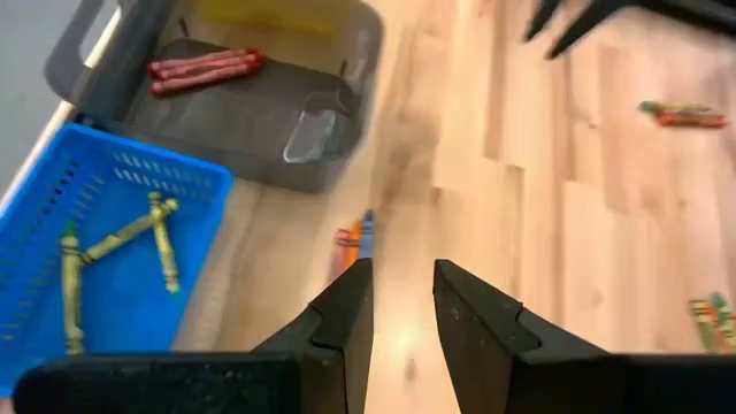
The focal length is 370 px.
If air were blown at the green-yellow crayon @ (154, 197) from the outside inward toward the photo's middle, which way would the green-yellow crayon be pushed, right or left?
Right
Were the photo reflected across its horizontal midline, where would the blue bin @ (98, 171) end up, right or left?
Left
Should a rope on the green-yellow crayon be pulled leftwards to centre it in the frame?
No
